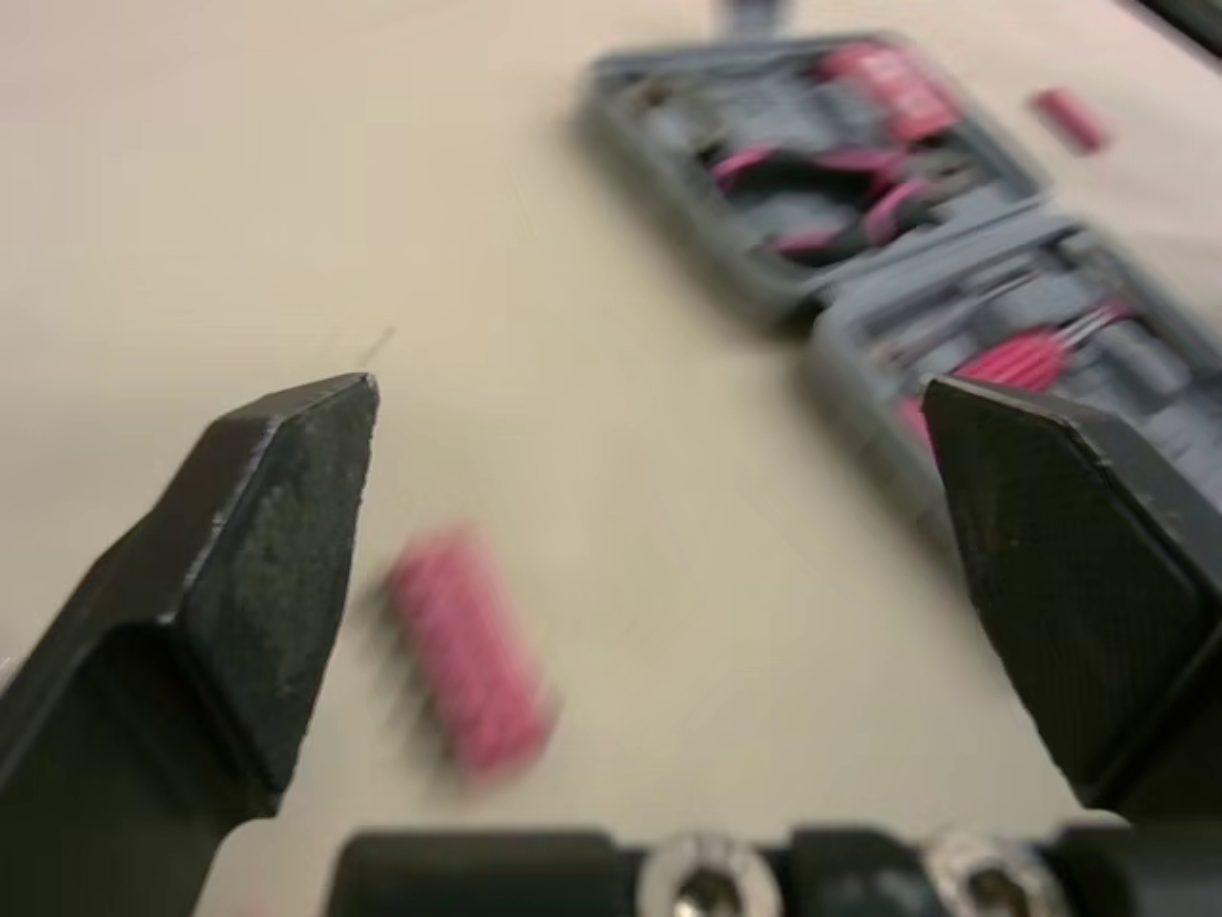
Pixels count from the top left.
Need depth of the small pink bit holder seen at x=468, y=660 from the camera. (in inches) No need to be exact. 7
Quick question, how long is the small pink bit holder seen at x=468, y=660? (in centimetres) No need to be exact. 6
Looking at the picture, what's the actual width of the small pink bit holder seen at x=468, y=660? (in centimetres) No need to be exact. 2
